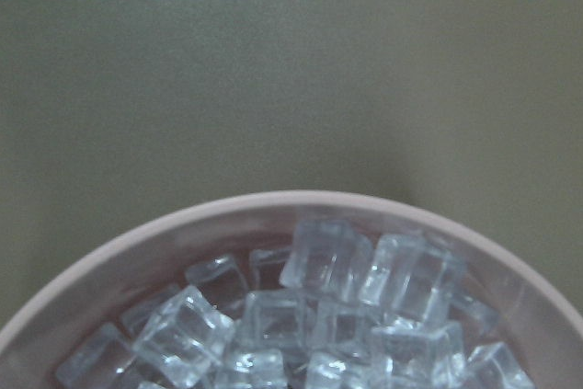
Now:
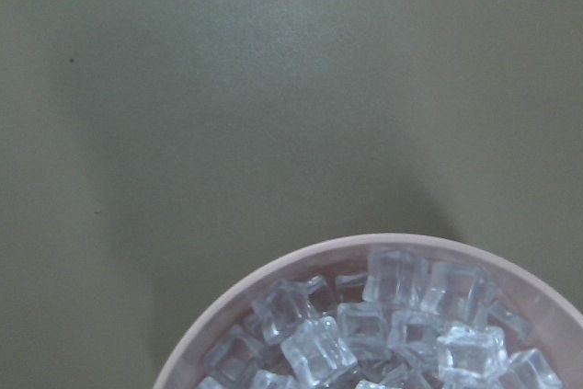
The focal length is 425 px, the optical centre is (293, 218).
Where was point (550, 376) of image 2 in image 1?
[519, 377]
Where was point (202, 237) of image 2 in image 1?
[86, 205]
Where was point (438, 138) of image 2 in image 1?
[385, 78]
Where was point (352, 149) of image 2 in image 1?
[279, 91]
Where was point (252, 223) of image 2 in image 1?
[151, 187]
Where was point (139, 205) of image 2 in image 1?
[0, 164]
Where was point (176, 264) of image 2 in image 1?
[52, 240]
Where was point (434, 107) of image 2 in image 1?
[381, 39]
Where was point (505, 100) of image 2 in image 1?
[466, 32]
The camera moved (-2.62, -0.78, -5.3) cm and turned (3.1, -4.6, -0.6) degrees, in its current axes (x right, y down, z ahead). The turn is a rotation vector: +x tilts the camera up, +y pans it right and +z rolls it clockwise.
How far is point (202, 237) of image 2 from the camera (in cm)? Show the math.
In image 1: (86, 205)
Lens distortion: small
With the camera's turn undone = (86, 205) rotated by (-3.1, 4.6, 0.6) degrees = (127, 226)
Shift in x = 127 - 202 = -75 px
Pixels from centre = 127 - 293 = -166 px
Depth = (focal length * move right - pixels from centre * move ahead) / shift = (425 * (-2.62) - (-166) * (-5.3)) / (-75) = (-1113.5 - 879.8) / (-75) = -1993.3 / (-75) = 26.6 cm
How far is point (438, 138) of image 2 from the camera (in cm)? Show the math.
In image 1: (385, 78)
Lens distortion: small
With the camera's turn undone = (385, 78) rotated by (-3.1, 4.6, 0.6) degrees = (421, 102)
Shift in y = 102 - 138 = -36 px
Pixels from centre = 102 - 218 = -116 px
Depth = (focal length * move down - pixels from centre * move ahead) / shift = (425 * (-0.78) - (-116) * (-5.3)) / (-36) = (-331.5 - 614.8) / (-36) = -946.3 / (-36) = 26.3 cm
